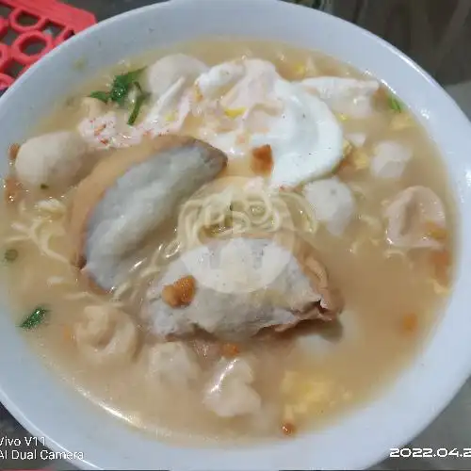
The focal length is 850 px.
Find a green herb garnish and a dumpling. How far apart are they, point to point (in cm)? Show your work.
Green herb garnish: at (123, 92), depth ≈ 33.8 cm
Dumpling: at (241, 288), depth ≈ 28.7 cm
Difference in the image plane ≈ 8.8 cm
Depth difference = 33.8 - 28.7 = 5.1 cm
Straight-line distance = √(difference in the image plane² + depth difference²) = √(8.8² + 5.1²) = 10.2 cm
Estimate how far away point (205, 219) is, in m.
0.303
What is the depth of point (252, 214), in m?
0.309
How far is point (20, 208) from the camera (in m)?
0.311
